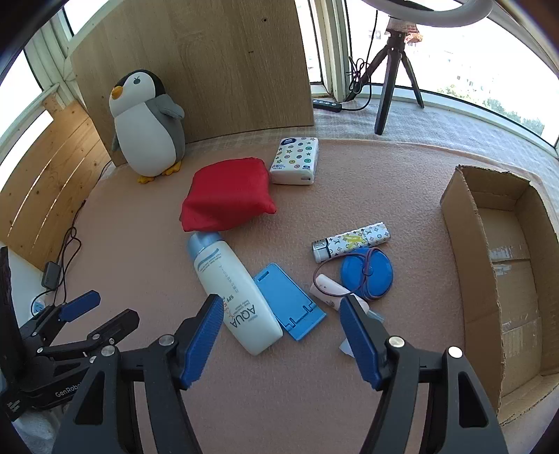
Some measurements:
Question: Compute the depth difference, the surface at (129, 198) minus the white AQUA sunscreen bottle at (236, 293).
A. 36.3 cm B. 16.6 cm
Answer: B

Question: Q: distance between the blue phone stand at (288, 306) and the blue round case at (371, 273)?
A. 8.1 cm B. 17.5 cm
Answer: A

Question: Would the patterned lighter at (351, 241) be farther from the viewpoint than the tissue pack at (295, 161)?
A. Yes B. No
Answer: B

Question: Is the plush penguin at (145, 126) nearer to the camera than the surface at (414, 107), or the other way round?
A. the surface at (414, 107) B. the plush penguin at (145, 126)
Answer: B

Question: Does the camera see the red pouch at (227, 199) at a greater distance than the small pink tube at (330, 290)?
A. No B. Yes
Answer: B

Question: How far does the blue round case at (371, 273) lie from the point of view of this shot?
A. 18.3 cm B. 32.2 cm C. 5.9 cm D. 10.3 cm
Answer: A

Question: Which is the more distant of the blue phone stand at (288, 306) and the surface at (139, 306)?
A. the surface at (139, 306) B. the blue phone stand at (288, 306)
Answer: A

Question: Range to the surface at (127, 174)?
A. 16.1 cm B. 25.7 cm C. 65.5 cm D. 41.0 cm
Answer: D

